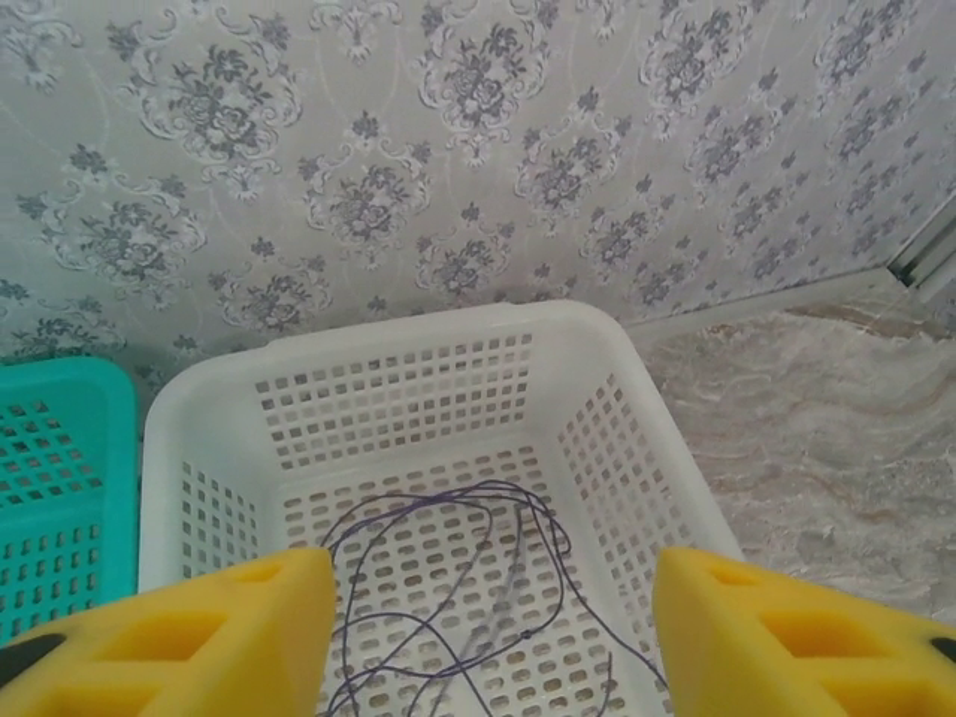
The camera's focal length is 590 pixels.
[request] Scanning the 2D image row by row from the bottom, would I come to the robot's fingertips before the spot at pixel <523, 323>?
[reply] Yes.
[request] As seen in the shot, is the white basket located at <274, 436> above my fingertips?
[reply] Yes.
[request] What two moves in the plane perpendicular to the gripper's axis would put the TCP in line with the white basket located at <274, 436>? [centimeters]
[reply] 13.1cm to the left / 12.2cm down.
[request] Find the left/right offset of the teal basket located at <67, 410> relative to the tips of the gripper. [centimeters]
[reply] 22.6cm to the left.
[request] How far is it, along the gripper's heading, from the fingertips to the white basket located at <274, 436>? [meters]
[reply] Approx. 0.228m.
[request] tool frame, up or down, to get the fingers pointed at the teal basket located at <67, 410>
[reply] Down.
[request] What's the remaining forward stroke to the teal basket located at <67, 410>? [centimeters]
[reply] Approx. 19.5cm.
